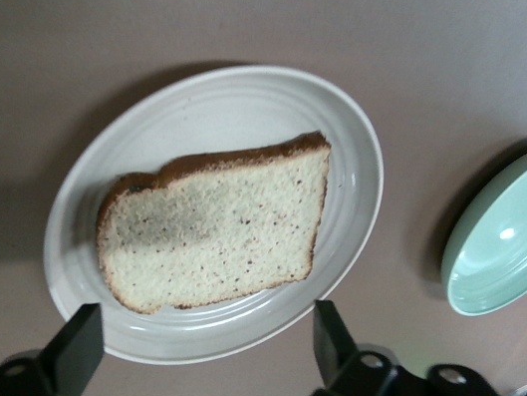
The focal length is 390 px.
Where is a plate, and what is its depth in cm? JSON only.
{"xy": [242, 107], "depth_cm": 20.8}
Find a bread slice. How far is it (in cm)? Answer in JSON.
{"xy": [217, 227], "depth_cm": 22.6}
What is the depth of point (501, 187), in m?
0.31
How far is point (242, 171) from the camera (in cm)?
21.3
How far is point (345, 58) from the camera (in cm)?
22.5
